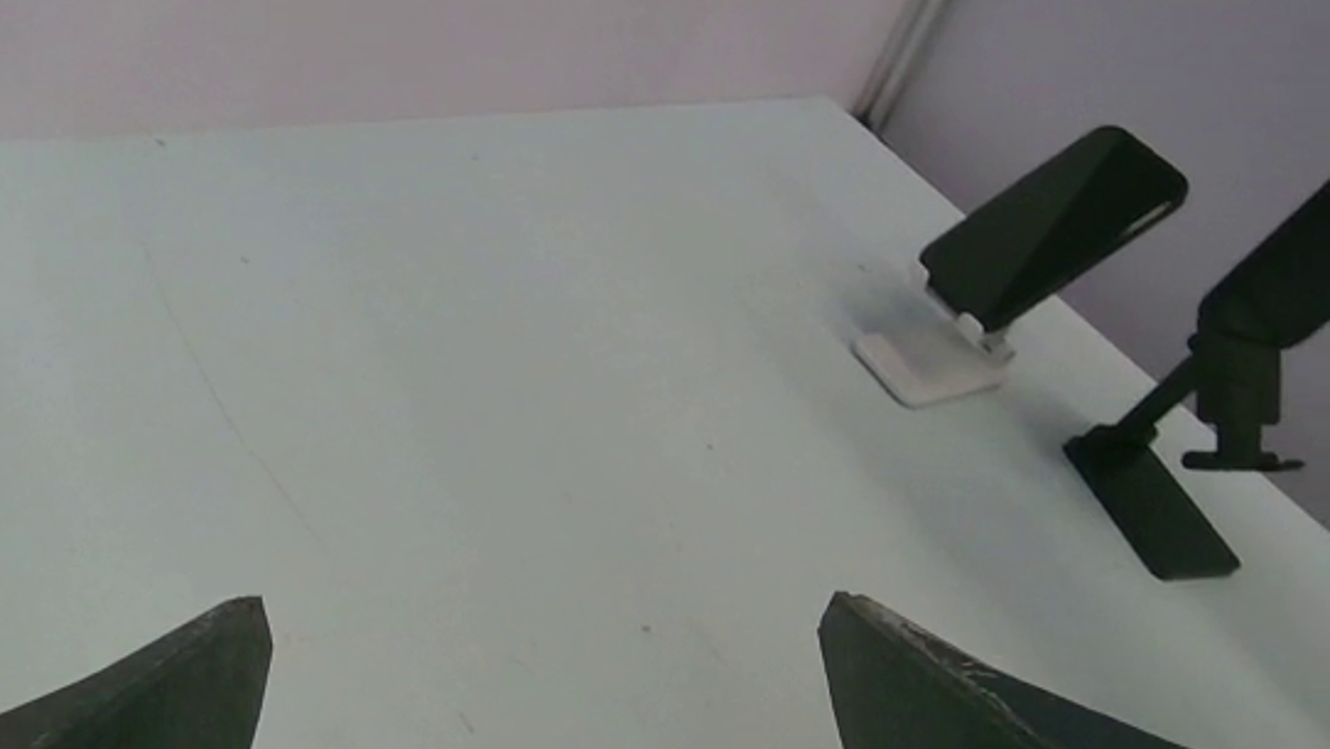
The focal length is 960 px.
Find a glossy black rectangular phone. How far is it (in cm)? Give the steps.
Pixel: (1110, 187)
Edges: (942, 301), (1154, 155)
Apparent span = sqrt((1154 - 942)^2 + (301 - 155)^2) = 257 px
Physical span ≈ 15.3 cm
Distance from the camera = focal length * physical span / apparent span = 960 * 15.3 / 257 = 57.2 cm
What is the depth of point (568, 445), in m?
0.54
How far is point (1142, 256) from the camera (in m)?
0.80
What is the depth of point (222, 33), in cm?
60.4
